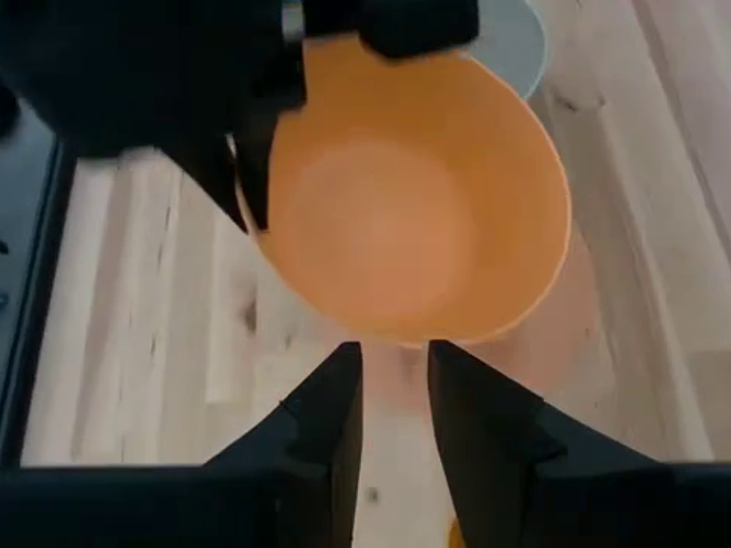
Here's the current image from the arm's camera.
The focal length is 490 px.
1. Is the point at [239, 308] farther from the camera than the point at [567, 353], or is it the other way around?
point at [239, 308]
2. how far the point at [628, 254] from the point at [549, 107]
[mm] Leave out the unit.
145
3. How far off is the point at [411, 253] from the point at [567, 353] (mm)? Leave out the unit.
152
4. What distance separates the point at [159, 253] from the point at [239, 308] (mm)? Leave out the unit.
112
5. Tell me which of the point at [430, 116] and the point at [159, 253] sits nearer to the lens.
point at [430, 116]
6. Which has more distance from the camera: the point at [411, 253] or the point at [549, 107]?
point at [549, 107]
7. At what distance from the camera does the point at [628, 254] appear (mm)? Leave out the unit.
361
